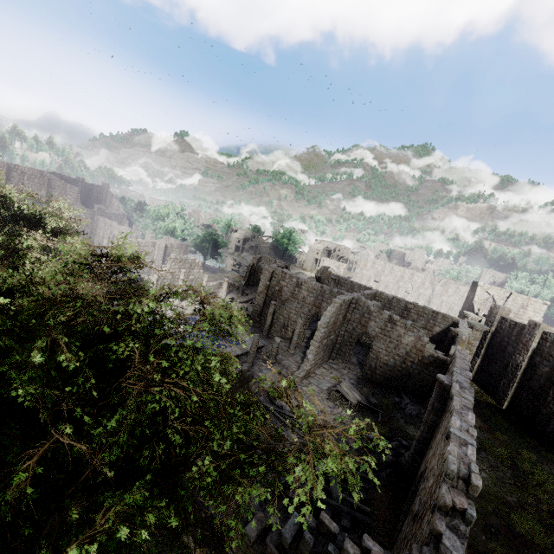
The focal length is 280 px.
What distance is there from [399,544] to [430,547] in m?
4.58

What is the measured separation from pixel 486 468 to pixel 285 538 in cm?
1674

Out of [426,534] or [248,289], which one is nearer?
[426,534]

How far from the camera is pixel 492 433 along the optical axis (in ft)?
70.0

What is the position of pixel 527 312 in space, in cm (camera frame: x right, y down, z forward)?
(3045, 426, 3366)

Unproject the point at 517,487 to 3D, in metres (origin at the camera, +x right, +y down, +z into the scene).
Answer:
(14.25, 12.51, 16.44)

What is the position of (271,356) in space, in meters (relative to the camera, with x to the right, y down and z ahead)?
(-0.49, 6.96, 24.34)

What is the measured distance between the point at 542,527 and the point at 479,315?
26720mm

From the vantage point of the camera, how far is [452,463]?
767 cm

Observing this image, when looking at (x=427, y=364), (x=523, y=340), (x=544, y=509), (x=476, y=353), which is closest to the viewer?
(x=544, y=509)

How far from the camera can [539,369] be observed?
23.5 meters

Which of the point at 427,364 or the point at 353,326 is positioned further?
the point at 353,326

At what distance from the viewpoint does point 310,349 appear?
23531mm

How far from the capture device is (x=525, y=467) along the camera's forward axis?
58.8 feet

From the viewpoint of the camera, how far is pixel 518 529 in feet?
45.2

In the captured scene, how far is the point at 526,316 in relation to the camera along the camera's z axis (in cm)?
3375

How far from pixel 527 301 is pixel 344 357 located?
25.0m

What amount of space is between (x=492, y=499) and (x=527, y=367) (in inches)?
575

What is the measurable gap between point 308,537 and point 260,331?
23153 millimetres

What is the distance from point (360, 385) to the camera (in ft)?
80.6

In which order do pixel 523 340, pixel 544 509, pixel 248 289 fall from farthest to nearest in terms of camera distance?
pixel 248 289 → pixel 523 340 → pixel 544 509

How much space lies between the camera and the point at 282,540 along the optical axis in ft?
26.3

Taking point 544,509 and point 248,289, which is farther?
point 248,289
